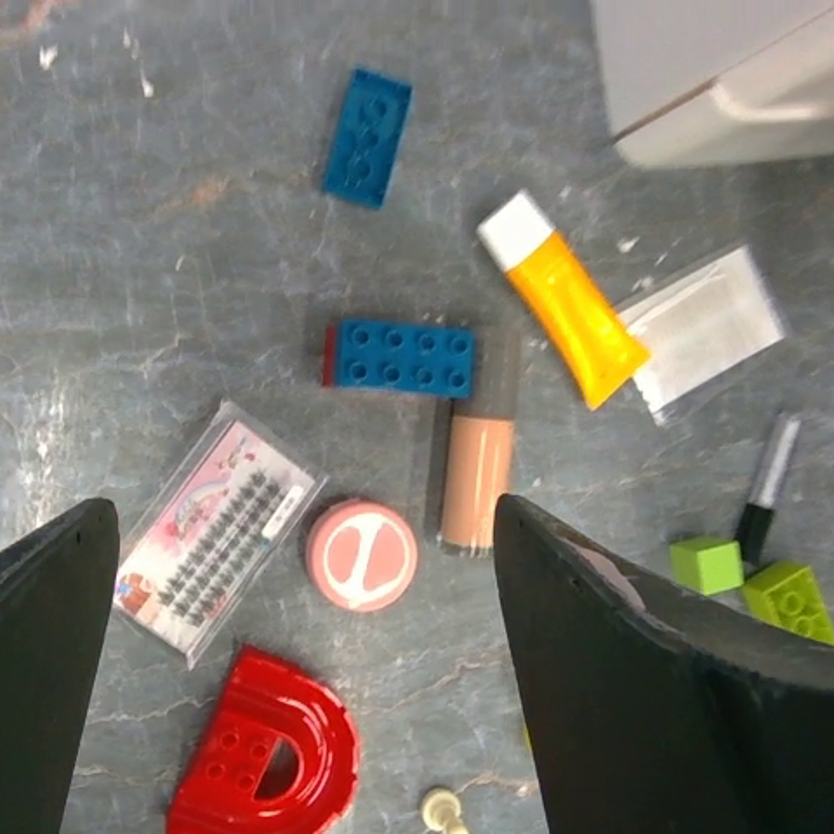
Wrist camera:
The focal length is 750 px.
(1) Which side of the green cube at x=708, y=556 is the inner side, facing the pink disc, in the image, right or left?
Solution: Left.
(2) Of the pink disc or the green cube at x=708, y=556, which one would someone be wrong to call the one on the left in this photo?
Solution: The green cube.
